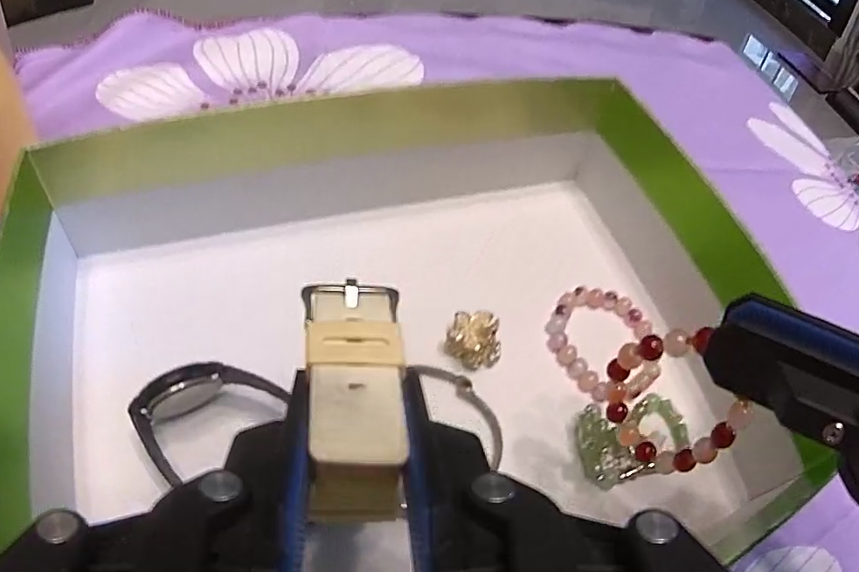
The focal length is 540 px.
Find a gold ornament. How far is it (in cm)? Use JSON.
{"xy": [473, 340], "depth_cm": 20.8}
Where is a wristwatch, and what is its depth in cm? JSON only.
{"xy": [355, 384], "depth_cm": 10.8}
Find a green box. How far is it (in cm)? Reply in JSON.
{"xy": [3, 305], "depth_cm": 14.9}
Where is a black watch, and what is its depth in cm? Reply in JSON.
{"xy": [187, 401], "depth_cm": 18.8}
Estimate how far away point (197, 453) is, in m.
0.185
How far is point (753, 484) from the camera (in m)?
0.170
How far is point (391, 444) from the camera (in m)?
0.096
